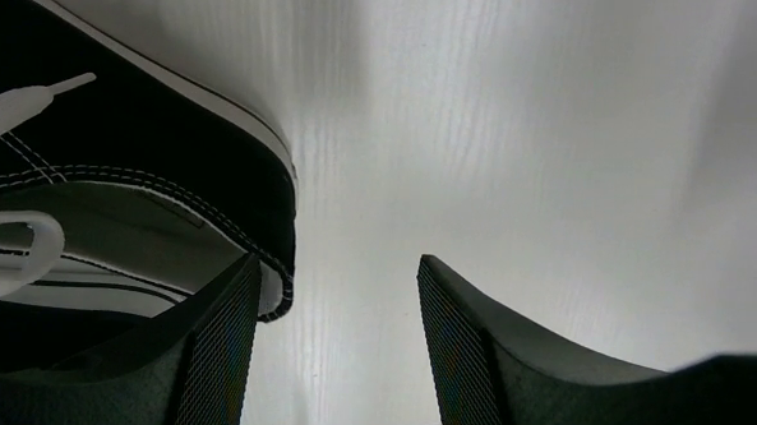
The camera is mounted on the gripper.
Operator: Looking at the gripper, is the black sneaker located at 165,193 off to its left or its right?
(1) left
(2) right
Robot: 1
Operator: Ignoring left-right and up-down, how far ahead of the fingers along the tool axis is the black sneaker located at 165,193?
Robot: 0.014 meters
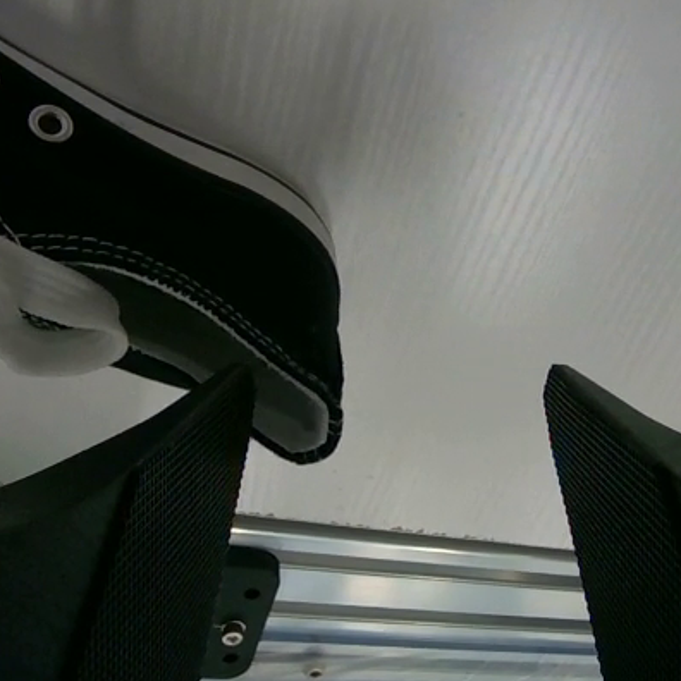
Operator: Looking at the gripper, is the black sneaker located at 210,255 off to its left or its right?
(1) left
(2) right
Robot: 1
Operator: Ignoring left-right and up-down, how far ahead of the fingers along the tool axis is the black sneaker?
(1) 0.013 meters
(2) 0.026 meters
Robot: 2
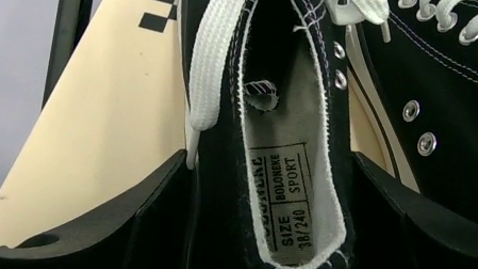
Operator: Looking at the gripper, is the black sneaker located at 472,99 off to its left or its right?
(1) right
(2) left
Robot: 1
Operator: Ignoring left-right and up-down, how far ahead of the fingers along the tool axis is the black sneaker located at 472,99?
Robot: 0.019 meters
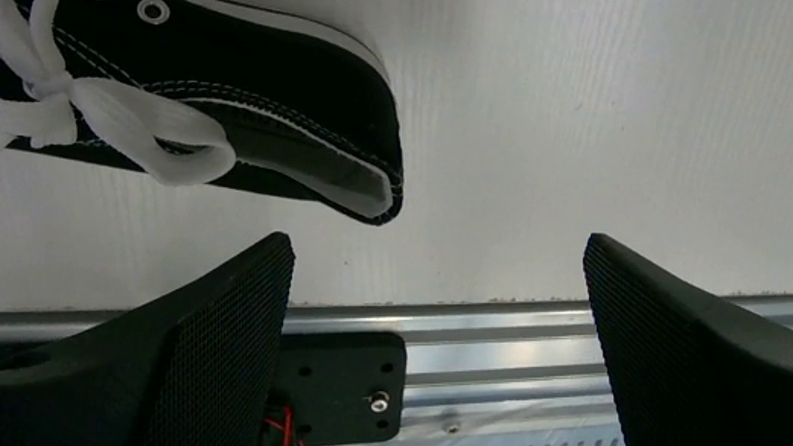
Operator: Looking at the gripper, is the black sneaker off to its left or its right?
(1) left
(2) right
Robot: 1
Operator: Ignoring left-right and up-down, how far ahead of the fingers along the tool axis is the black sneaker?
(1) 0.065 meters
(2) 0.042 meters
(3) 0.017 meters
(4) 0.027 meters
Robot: 2
